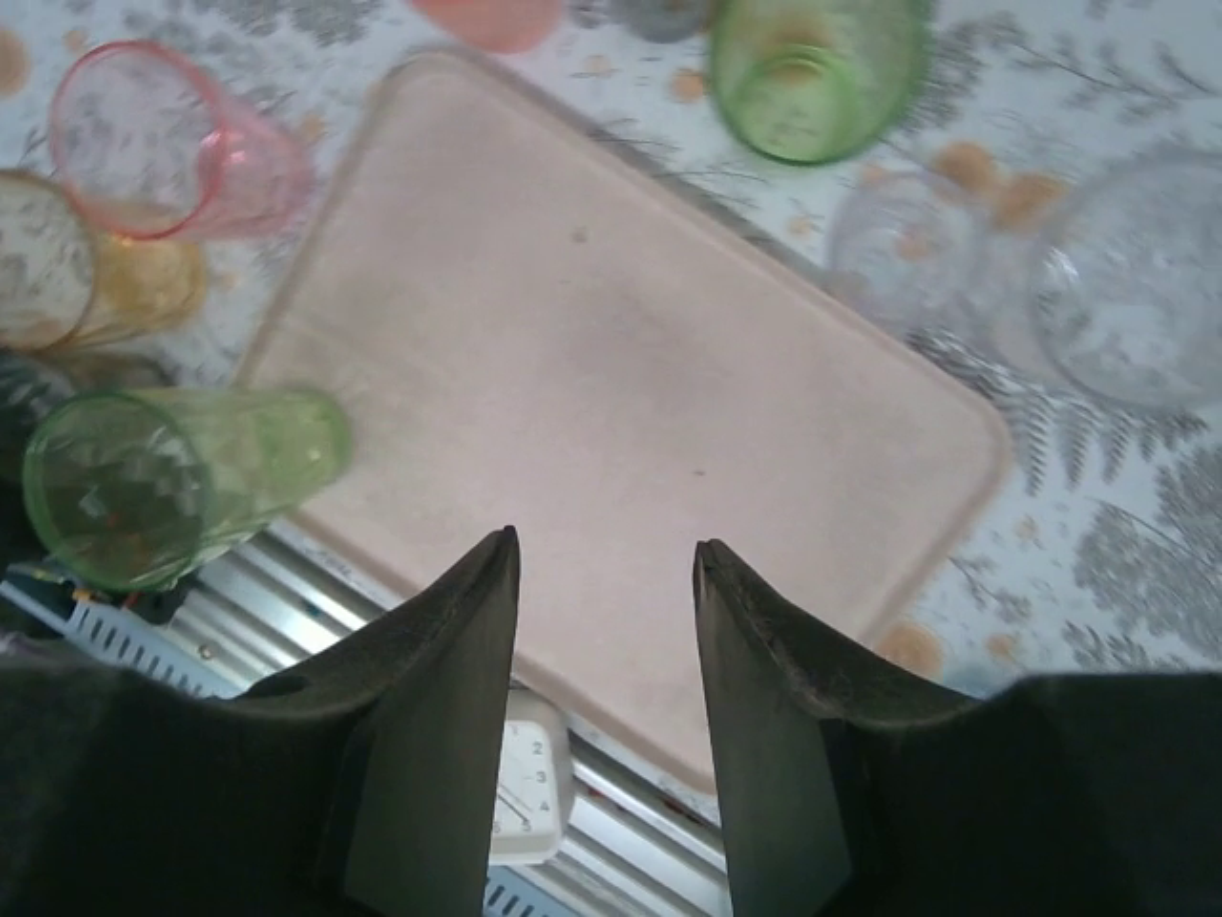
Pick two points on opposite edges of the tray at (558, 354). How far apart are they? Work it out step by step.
Actual span ≈ 38.0 cm
Opposite edges: (312, 237), (879, 628)
Span in pixels = √((879 − 312)² + (628 − 237)²) = 689 px
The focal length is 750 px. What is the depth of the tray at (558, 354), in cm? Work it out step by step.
Distance from the camera = focal length × actual span ÷ span in pixels = 750 × 38.0 ÷ 689 = 41.4 cm
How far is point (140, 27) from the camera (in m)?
0.41
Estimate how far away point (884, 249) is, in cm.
37.9
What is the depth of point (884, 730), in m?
0.04
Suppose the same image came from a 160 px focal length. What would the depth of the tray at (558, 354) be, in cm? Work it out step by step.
Distance from the camera = focal length × actual span ÷ span in pixels = 160 × 38.0 ÷ 689 = 8.8 cm
